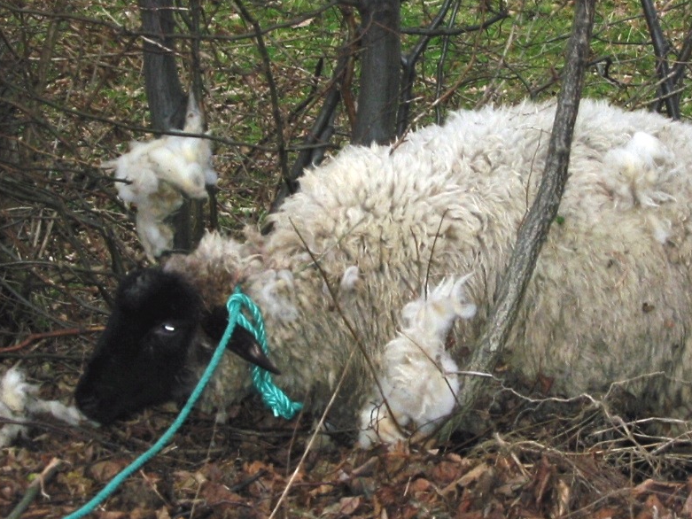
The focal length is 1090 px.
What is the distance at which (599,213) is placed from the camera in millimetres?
3777

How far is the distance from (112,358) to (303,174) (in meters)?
1.45

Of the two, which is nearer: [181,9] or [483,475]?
[483,475]

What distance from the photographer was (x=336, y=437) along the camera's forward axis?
4024 millimetres

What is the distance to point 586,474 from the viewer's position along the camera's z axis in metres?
3.19

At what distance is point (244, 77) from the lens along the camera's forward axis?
4780 mm

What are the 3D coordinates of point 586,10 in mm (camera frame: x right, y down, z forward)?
(750, -779, 3370)

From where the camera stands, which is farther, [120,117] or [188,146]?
[120,117]

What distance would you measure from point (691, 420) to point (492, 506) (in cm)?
113

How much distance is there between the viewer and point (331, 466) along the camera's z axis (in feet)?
12.3

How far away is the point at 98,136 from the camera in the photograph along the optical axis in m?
5.52

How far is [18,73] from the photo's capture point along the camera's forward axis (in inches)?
187

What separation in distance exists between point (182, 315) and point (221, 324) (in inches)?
5.4

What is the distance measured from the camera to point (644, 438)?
13.5 ft

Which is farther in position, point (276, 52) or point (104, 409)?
point (276, 52)

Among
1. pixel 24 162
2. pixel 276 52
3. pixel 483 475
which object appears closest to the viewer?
pixel 483 475

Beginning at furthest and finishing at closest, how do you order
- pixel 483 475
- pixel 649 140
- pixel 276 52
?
pixel 276 52, pixel 649 140, pixel 483 475

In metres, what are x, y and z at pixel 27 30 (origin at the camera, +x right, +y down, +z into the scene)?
(-1.39, -1.00, 4.77)

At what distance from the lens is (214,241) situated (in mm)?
3960

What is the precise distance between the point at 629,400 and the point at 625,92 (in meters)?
2.44

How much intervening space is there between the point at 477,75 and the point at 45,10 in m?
2.05

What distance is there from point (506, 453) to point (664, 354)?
0.84 meters

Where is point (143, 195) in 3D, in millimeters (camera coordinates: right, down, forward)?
(-759, -242, 4120)
